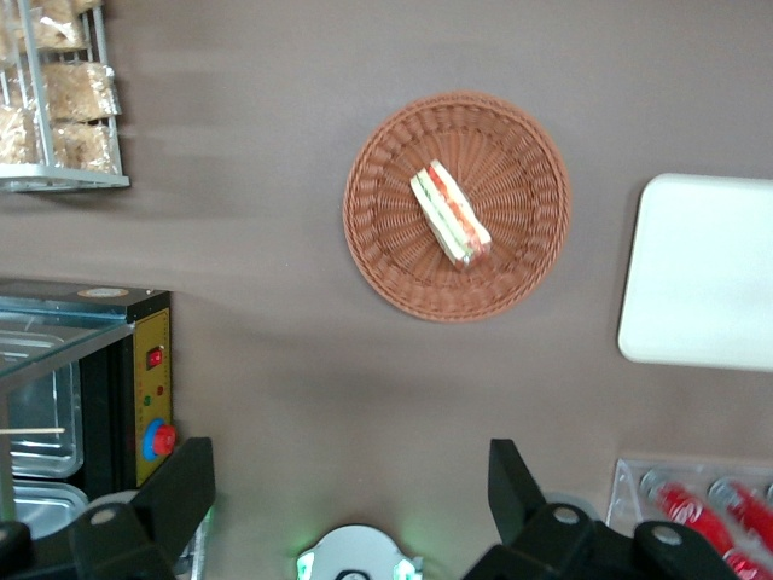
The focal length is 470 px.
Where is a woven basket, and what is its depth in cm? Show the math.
Pixel: (503, 160)
Endpoints: (404, 311), (508, 104)
Span in pixels = √((508 − 404)² + (311 − 104)²) = 232 px
Actual span ≈ 29.4 cm
Distance = focal length × actual span ÷ span in pixels = 470 × 29.4 ÷ 232 = 59.6 cm
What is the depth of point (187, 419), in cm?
72.0
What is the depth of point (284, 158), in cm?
64.6
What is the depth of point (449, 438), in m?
0.720
